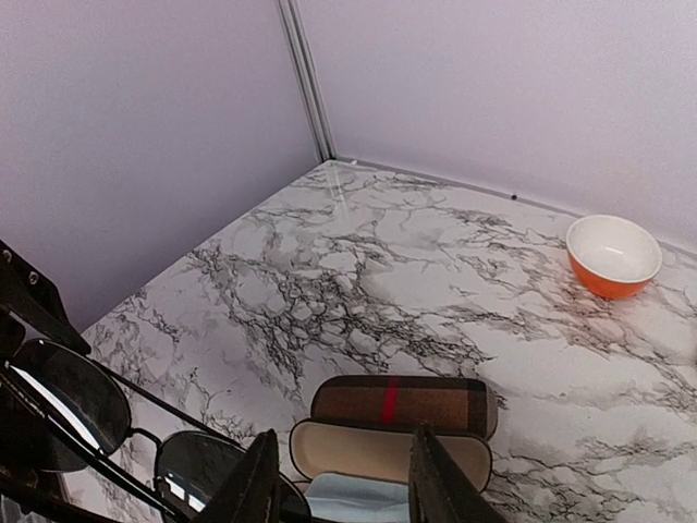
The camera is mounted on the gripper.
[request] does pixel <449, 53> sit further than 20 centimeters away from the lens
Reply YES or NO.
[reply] YES.
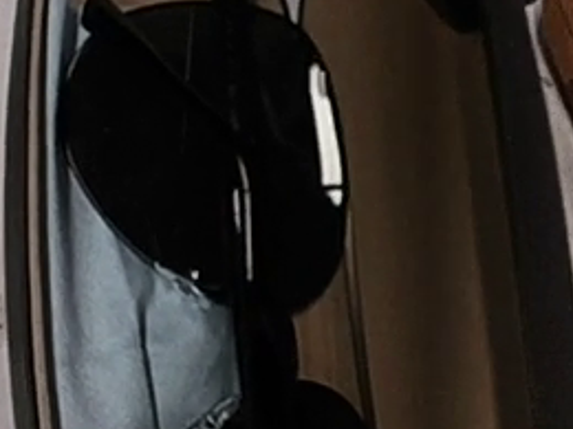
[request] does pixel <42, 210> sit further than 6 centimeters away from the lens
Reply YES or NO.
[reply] YES.
